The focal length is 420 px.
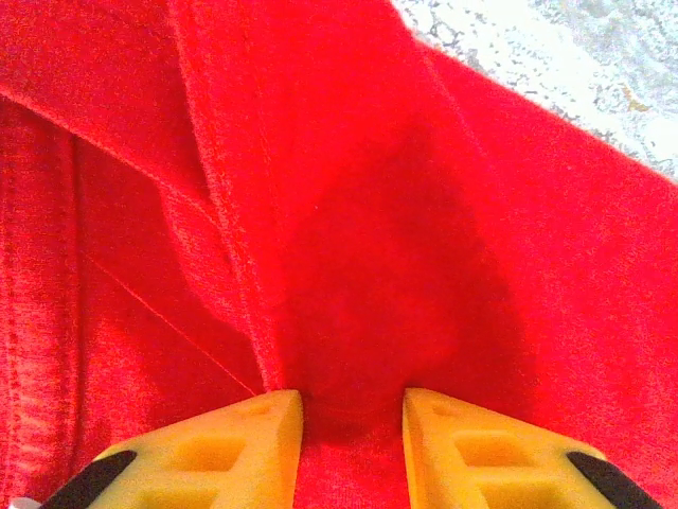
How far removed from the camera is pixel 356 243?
87mm

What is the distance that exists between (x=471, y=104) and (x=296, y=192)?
1.64 inches

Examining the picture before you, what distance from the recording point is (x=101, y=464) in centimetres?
6.0

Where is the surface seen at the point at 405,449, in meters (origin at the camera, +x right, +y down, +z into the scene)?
(0.013, 0.043, 0.091)

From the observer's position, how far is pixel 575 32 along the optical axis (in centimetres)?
9.6

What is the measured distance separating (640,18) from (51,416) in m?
0.161

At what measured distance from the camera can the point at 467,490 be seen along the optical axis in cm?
5.4

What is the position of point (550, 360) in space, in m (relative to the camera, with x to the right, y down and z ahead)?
(0.047, 0.024, 0.094)

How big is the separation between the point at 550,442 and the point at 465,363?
0.096 feet

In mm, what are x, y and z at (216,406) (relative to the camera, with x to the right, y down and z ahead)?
(-28, 33, 91)

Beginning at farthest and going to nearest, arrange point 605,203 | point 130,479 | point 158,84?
1. point 605,203
2. point 158,84
3. point 130,479

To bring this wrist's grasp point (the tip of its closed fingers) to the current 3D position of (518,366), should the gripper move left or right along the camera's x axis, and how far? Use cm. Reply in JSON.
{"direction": "right", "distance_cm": 3.8}

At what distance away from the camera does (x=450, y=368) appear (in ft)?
0.306

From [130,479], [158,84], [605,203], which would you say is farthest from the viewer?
[605,203]

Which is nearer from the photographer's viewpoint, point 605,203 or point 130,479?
point 130,479

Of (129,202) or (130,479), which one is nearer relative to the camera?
(130,479)

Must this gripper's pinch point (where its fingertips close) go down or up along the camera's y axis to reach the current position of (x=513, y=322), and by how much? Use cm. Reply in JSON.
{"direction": "up", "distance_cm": 2.0}

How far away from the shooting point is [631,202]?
0.320 feet

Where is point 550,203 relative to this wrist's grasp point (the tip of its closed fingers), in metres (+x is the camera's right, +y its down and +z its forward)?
(0.046, -0.047, 0.001)

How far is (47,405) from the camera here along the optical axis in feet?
0.279

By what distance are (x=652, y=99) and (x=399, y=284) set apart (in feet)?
0.266

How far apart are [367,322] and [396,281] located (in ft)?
0.036

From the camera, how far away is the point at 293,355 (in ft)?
0.286

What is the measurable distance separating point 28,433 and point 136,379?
0.95 inches

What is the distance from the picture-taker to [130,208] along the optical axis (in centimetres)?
8.4

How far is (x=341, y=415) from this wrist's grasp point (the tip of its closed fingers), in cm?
0.4

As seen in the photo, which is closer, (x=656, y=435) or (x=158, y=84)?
(x=158, y=84)
